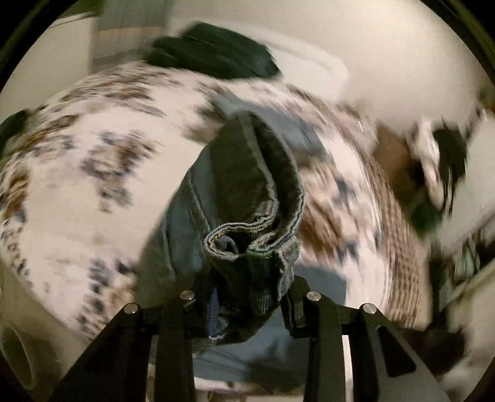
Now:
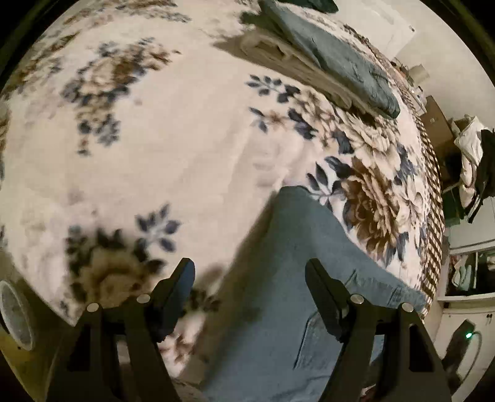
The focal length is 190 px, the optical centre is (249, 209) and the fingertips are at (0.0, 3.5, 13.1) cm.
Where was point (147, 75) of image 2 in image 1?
[141, 161]
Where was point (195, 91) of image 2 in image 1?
[176, 172]
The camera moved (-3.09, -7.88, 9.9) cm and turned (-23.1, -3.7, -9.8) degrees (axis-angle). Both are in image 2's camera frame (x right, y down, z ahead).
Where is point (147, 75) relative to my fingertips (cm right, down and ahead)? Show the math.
Same point in image 1: (141, 161)
Lens distortion: too large to triangulate
Depth ≈ 18.6 cm
Right of the camera ≈ -14.2 cm
Down from the camera ≈ -18.7 cm
From the fingertips = (right, down, depth) − fingertips = (-14.2, -18.7, 18.6) − (0.0, 3.5, 13.1) = (-14.2, -22.2, 5.5) cm
Would the fingertips close on that exact spot? no
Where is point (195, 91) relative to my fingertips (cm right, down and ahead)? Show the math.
Same point in image 1: (176, 172)
Lens distortion: too large to triangulate
Depth ≈ 20.1 cm
Right of the camera ≈ -6.8 cm
Down from the camera ≈ -15.1 cm
From the fingertips = (right, down, depth) − fingertips = (-6.8, -15.1, 20.1) − (0.0, 3.5, 13.1) = (-6.8, -18.6, 7.0) cm
Would the fingertips close on that exact spot? no
